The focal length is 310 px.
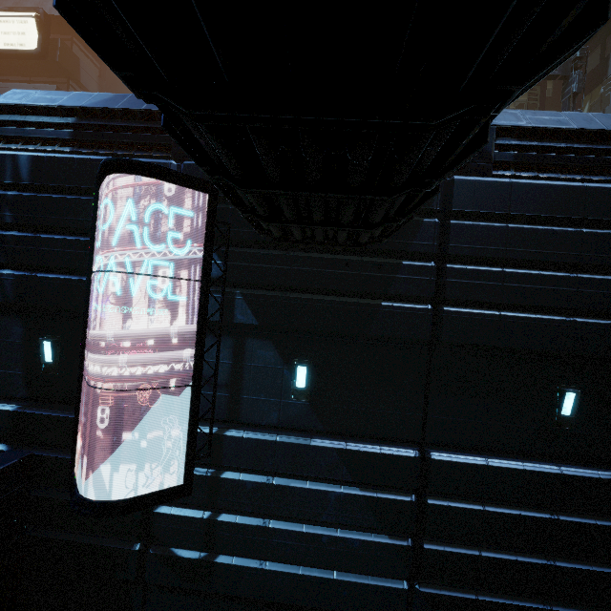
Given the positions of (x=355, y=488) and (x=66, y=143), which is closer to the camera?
(x=355, y=488)

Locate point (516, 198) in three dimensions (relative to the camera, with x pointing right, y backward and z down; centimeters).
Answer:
(447, -646, -227)

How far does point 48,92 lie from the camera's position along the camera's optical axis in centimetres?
825

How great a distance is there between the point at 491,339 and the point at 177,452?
7.30 m

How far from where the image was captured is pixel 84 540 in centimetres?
702

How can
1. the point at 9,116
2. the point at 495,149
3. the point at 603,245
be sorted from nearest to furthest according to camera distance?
the point at 603,245 < the point at 495,149 < the point at 9,116

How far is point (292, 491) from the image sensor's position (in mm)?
6695

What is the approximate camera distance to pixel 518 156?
689 centimetres

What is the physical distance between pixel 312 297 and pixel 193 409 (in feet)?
11.4

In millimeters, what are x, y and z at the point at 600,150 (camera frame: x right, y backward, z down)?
(6642, -6867, -3487)

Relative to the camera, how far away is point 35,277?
7141 mm

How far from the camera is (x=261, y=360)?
275 inches

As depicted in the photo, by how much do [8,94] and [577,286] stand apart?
14.6m

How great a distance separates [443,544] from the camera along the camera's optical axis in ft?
21.5

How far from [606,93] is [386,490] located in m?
27.3

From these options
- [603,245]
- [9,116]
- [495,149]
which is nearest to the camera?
[603,245]

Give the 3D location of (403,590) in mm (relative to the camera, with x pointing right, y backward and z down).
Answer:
(2088, -6520, 6082)

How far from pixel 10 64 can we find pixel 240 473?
29841mm

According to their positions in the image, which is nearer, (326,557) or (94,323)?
(326,557)

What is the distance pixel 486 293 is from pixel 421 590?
21.2 feet

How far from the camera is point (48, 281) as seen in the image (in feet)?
23.4

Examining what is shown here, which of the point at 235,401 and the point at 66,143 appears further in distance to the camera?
the point at 66,143

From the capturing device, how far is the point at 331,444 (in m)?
6.69
